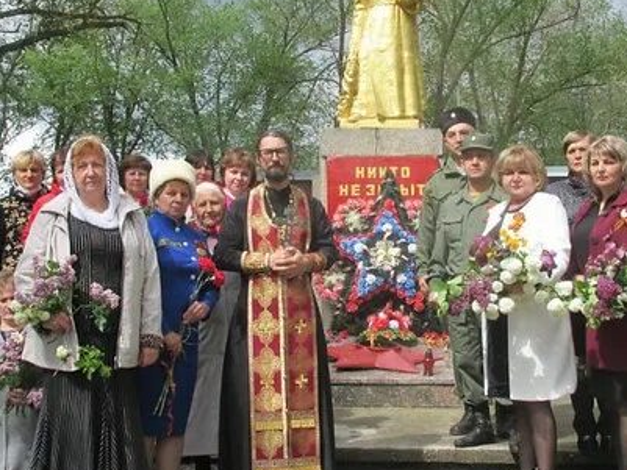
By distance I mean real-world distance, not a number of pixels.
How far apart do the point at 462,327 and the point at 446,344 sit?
229cm

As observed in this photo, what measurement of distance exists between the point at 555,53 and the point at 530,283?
29.5 metres

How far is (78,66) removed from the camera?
29123 millimetres

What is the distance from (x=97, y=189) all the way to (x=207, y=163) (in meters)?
3.04

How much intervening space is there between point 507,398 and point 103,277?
1935 millimetres

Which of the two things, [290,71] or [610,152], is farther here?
[290,71]

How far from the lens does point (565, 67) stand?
32.4 m

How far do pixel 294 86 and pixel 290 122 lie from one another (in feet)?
4.46

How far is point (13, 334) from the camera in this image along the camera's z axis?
15.8 ft

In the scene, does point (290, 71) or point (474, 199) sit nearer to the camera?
point (474, 199)

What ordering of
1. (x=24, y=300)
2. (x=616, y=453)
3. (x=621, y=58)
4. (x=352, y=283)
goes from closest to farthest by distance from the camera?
(x=24, y=300)
(x=616, y=453)
(x=352, y=283)
(x=621, y=58)

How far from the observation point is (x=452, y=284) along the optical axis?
4611mm

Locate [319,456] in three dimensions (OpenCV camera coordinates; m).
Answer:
(0.03, 1.02, 4.96)

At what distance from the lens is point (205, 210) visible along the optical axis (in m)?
5.63

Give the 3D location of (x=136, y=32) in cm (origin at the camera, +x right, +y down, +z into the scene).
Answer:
(-352, -405, 2113)

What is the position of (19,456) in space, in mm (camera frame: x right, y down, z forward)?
(-1392, 1050, 5146)

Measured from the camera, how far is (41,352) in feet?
14.7

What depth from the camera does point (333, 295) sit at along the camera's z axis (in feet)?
27.4

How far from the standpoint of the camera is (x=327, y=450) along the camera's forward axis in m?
5.00

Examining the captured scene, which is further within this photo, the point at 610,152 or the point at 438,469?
the point at 438,469

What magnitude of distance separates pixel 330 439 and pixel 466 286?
1050mm

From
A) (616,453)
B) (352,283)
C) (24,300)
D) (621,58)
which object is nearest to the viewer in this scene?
(24,300)

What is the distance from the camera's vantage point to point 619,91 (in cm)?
2769
